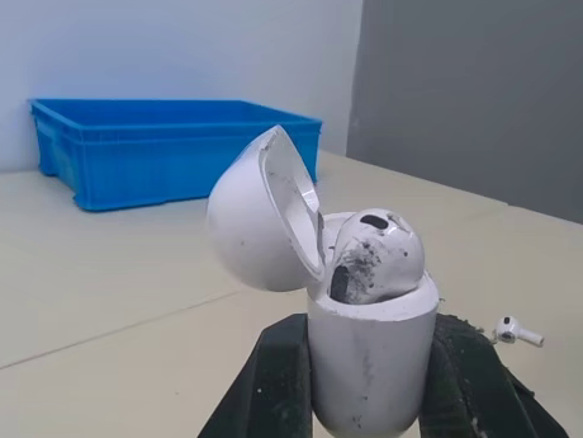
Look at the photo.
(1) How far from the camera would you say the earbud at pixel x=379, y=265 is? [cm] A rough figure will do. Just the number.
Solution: 7
